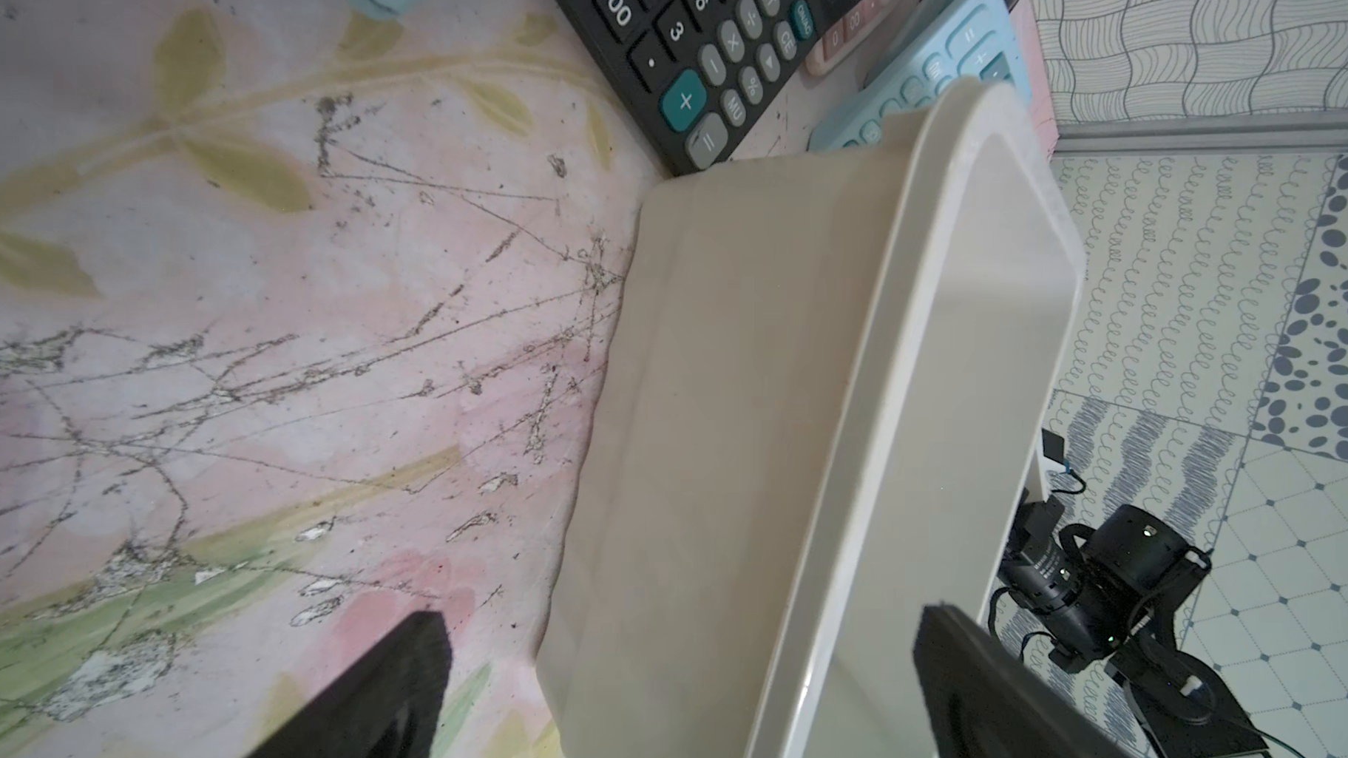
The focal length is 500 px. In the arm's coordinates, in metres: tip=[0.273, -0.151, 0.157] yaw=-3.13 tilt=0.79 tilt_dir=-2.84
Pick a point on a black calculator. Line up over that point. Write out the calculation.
Black calculator: pixel (699, 7)
Where the gripper would land: (430, 422)
Gap right in the picture ≈ 0.116 m
Gap up in the picture ≈ 0.151 m
Picture right, in the arm's axes = (cos(yaw), sin(yaw)) = (cos(-3.13), sin(-3.13)) = (-1.000, -0.012)
Picture up, in the arm's axes = (-sin(yaw), cos(yaw)) = (0.012, -1.000)
Move = gap right · picture right + gap up · picture up = 0.116 · (-1.000, -0.012) + 0.151 · (0.012, -1.000) = (-0.114, -0.152) m
Target = tip + move = (0.273, -0.151) + (-0.114, -0.152) = (0.159, -0.303) m
Length of the move = √((-0.114)² + (-0.152)²) = 0.190 m
Lined up to begin with (within 0.02 m)? 0.190 ≥ 0.02, so no
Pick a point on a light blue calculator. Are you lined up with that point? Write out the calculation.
Light blue calculator: pixel (970, 41)
Where the gripper would land: (430, 422)
Gap right in the picture ≈ 0.267 m
Gap up in the picture ≈ 0.156 m
Picture right, in the arm's axes = (cos(yaw), sin(yaw)) = (cos(-3.13), sin(-3.13)) = (-1.000, -0.012)
Picture up, in the arm's axes = (-sin(yaw), cos(yaw)) = (0.012, -1.000)
Move = gap right · picture right + gap up · picture up = 0.267 · (-1.000, -0.012) + 0.156 · (0.012, -1.000) = (-0.265, -0.159) m
Target = tip + move = (0.273, -0.151) + (-0.265, -0.159) = (0.008, -0.310) m
Length of the move = √((-0.265)² + (-0.159)²) = 0.309 m
Lined up (within 0.02 m)? 0.309 ≥ 0.02, so no
